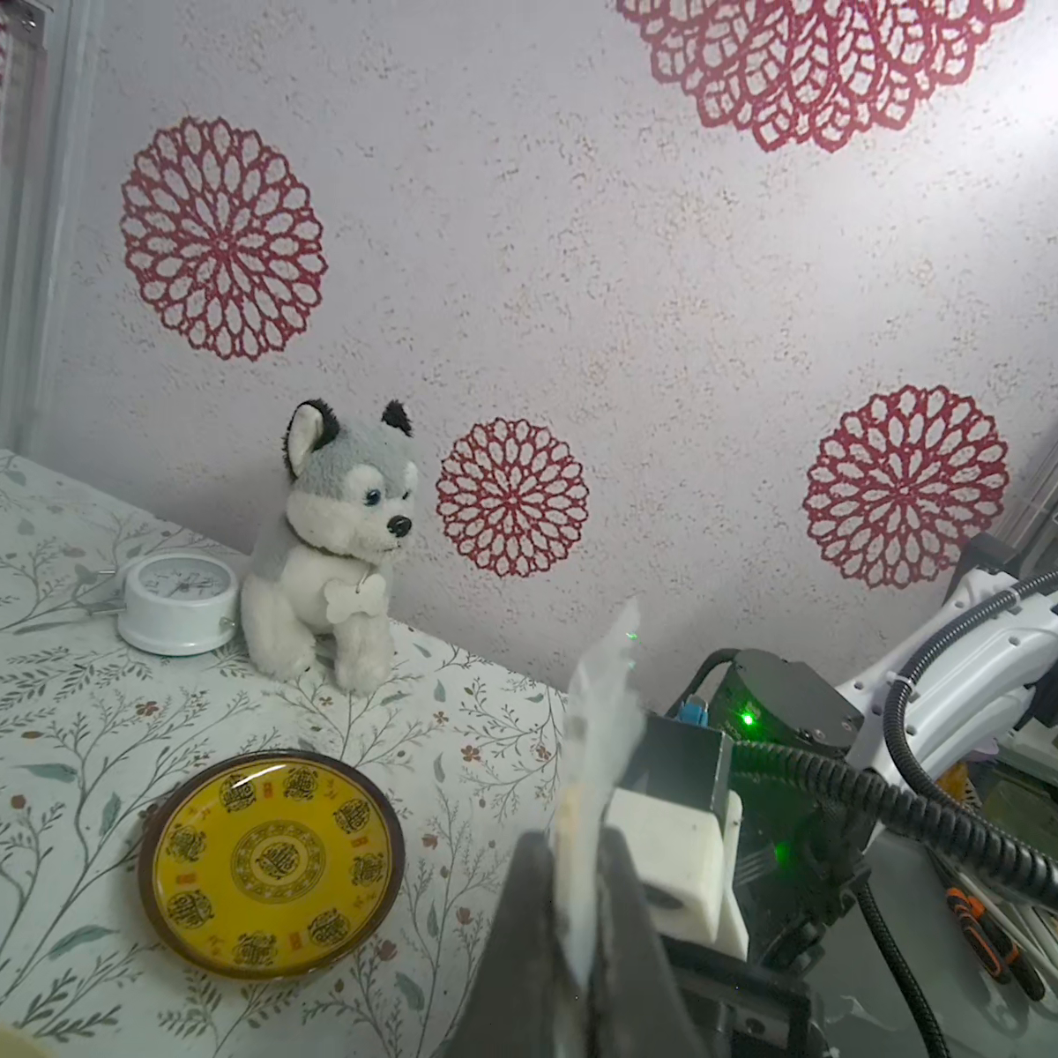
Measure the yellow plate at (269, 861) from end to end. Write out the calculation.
Physical span ≈ 14.4 cm
Endpoints: (271, 752), (271, 977)
Span in the image = 977 - 752 = 225 px
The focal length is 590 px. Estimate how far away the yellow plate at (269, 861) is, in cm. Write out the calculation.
Depth = focal length × physical span / span in the image = 590 × 14.4 / 225 = 37.8 cm
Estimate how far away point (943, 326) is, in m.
0.587
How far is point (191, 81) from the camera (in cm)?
58.0
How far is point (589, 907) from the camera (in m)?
0.075
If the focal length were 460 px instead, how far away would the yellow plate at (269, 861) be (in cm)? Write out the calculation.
Depth = focal length × physical span / span in the image = 460 × 14.4 / 225 = 29.4 cm
